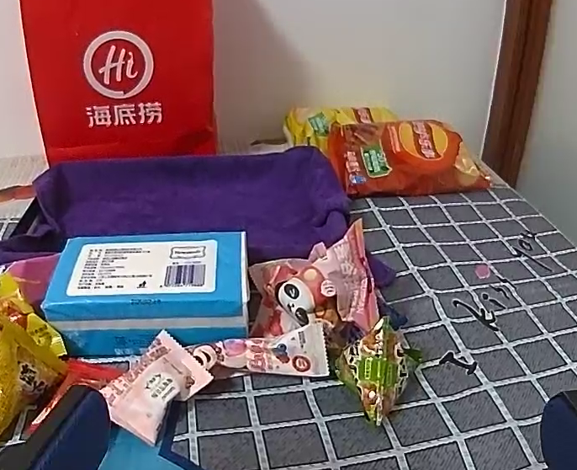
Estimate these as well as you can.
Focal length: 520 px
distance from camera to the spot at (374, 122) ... 27.2 inches
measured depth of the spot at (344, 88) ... 29.8 inches
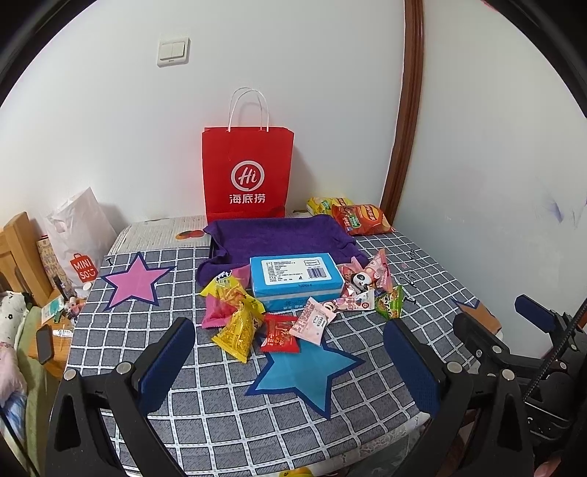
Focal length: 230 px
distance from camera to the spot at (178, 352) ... 3.3 inches
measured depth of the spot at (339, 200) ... 28.4 inches
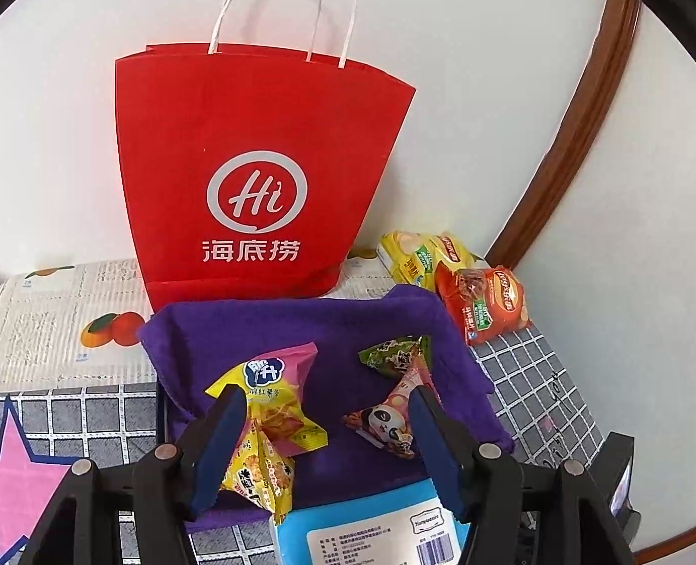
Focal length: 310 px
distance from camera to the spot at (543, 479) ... 2.4 inches
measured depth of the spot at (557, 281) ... 22.4 inches
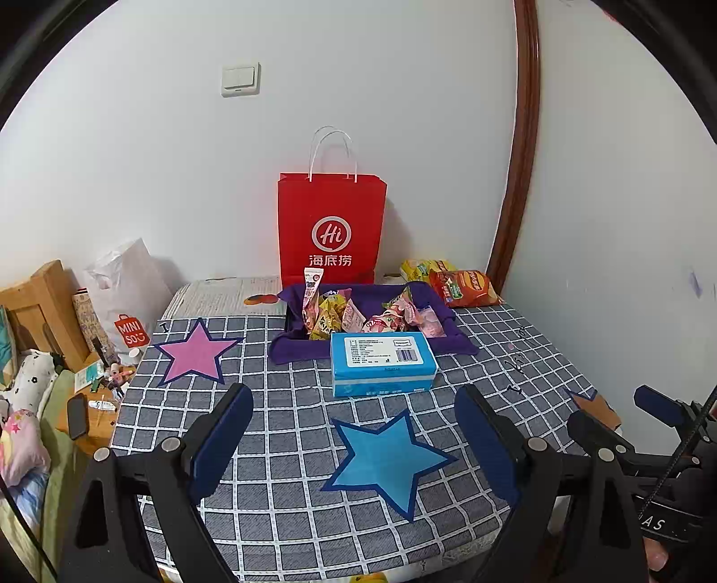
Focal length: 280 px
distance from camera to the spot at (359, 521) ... 9.3 inches
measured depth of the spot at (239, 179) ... 22.1 inches
